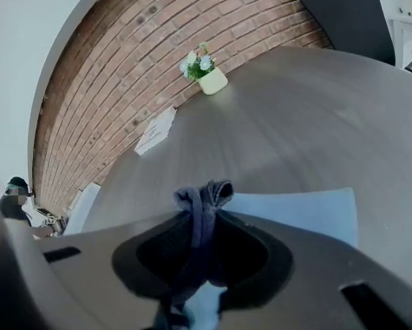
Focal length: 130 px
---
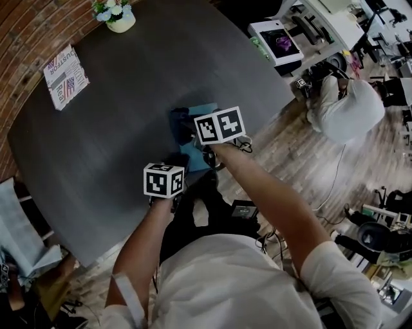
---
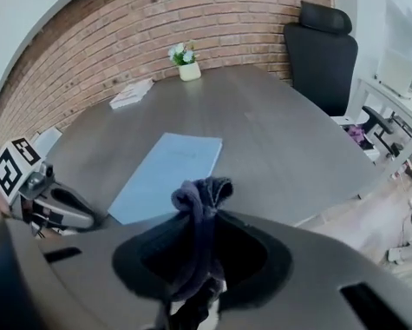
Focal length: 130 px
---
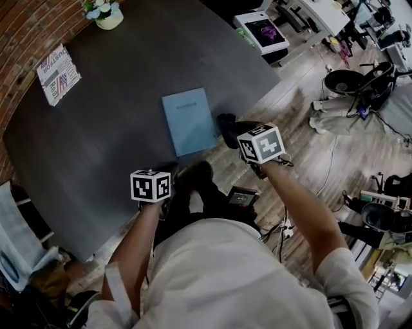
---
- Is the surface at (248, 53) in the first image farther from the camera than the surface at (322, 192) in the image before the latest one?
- Yes
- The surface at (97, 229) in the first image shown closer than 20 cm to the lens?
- No
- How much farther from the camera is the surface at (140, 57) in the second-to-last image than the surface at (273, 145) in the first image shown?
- 35.7 cm
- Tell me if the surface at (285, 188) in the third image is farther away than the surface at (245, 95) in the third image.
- No
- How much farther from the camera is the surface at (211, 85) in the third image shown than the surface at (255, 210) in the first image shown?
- 34.0 cm
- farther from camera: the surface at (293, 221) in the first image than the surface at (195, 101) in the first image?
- No
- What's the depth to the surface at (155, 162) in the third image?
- 25.7 cm
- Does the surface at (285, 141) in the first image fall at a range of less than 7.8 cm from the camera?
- No
